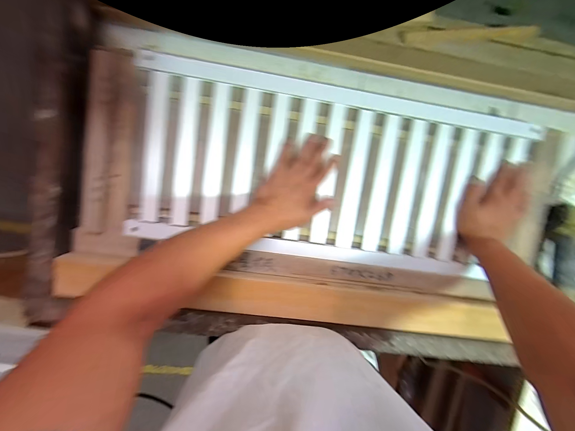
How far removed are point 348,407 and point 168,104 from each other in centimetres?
44.4

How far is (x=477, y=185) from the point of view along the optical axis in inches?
16.16

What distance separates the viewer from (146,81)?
0.37 m

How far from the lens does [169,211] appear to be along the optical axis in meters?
0.40

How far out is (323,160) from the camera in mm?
401

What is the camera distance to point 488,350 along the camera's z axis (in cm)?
43.4

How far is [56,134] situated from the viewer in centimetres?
35.7

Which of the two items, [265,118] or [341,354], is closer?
[341,354]

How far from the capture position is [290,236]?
1.371ft

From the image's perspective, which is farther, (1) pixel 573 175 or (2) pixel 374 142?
(1) pixel 573 175

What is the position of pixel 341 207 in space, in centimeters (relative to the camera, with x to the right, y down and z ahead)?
(9.3, -1.3, 41.8)

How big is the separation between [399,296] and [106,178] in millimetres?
518

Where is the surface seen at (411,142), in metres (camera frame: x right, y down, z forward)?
(0.208, -0.122, 0.413)

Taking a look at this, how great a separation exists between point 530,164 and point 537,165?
0.02 meters

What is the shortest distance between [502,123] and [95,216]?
69.0cm

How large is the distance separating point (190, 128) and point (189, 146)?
0.03 metres

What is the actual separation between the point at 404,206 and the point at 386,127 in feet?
0.45

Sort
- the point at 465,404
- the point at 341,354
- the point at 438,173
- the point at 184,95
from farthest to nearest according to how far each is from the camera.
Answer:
the point at 465,404 → the point at 438,173 → the point at 184,95 → the point at 341,354

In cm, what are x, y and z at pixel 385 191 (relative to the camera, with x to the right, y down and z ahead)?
(16.8, -4.2, 42.3)

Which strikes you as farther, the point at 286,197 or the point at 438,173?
the point at 438,173

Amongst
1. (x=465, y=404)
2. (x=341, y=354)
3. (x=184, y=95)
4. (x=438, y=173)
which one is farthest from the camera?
(x=465, y=404)

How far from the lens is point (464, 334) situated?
0.44 meters

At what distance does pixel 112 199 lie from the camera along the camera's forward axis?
383 mm
